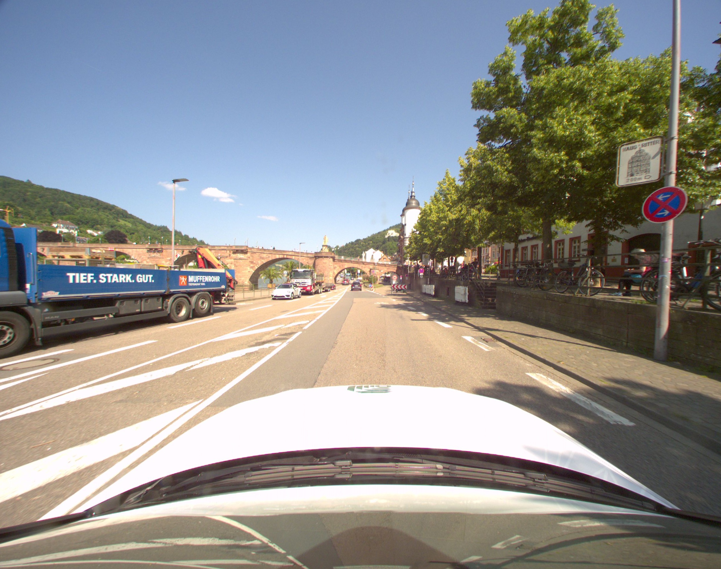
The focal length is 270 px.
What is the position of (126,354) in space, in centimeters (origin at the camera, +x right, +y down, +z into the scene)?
(-518, 153, 584)

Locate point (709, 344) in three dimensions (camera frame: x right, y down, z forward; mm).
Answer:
(5267, 936, 4133)

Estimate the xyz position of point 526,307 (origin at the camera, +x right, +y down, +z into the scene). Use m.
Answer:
(5.64, 0.86, 9.46)

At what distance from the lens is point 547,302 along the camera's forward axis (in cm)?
821

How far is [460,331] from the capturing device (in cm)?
788

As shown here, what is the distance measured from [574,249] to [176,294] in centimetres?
3132

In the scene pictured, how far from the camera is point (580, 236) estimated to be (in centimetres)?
2469

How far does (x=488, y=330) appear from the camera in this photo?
763cm

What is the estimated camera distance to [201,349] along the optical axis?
6.06m

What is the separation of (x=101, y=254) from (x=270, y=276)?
48.3 meters

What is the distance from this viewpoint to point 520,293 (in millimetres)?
9933

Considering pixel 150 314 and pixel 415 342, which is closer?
pixel 415 342

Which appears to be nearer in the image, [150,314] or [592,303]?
[592,303]

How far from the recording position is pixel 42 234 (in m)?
6.51

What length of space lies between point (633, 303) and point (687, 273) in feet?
2.95

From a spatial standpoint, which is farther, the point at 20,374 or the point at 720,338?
the point at 20,374

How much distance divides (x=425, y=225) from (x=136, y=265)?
74.1 feet

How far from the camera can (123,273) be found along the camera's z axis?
8.42 metres

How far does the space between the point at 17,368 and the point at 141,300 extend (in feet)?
15.1

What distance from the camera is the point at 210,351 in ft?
19.4

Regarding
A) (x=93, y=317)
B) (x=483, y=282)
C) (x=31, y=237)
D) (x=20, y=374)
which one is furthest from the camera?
(x=483, y=282)

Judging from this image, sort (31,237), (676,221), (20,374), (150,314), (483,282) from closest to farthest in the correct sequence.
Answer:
(20,374) < (31,237) < (150,314) < (483,282) < (676,221)

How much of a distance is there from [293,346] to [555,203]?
9099 mm
